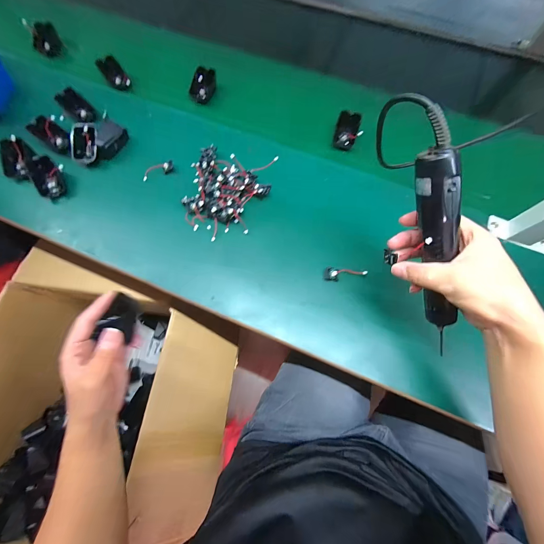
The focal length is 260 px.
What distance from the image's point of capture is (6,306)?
0.514m

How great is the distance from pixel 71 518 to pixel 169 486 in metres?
0.204

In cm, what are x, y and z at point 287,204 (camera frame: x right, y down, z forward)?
(3.3, -14.6, 54.7)

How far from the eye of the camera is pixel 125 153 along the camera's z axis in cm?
48.6

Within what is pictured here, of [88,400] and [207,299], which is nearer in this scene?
[88,400]

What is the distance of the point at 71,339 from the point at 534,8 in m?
1.172

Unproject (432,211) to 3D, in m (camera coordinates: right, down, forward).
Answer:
(0.162, -0.062, 0.263)

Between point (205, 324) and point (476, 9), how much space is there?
1.054 meters

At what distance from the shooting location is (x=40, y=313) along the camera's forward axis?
0.579 metres

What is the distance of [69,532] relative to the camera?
290 mm

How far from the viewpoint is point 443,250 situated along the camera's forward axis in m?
0.280

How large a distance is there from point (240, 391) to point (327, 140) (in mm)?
813

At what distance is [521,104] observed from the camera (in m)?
0.693

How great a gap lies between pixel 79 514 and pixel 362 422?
0.416 m

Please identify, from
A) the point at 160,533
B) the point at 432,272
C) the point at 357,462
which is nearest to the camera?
the point at 432,272

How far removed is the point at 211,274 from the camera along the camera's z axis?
0.421m

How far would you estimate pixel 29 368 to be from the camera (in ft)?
1.859

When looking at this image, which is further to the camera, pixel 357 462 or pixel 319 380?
pixel 319 380

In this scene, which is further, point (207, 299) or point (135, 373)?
point (135, 373)

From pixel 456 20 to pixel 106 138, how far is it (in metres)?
0.911

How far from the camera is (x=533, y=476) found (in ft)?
0.861

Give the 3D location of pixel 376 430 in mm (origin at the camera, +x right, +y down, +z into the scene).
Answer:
(180, 272, 459)

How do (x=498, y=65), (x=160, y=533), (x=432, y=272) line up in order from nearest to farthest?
(x=432, y=272)
(x=160, y=533)
(x=498, y=65)
